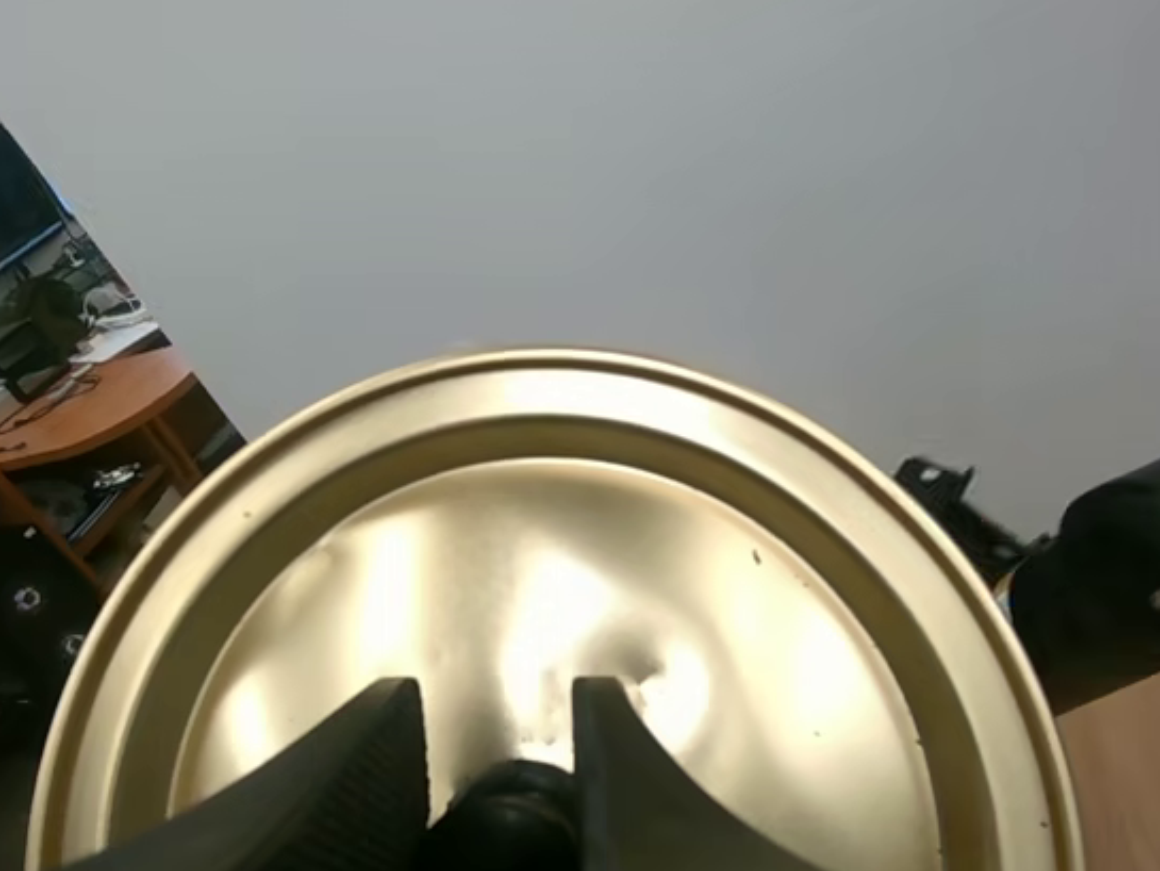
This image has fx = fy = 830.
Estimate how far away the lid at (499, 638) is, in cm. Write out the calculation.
True span ~ 15.4 cm
Edge pixels: (121, 584), (1048, 717)
Span in the image = sqrt((1048 - 121)**2 + (717 - 584)**2) = 936 px
Distance from the camera = focal length * true span / span in the image = 830 * 15.4 / 936 = 13.7 cm
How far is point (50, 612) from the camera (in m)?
2.065
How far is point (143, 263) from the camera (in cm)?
51.5
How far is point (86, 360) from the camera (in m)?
2.343
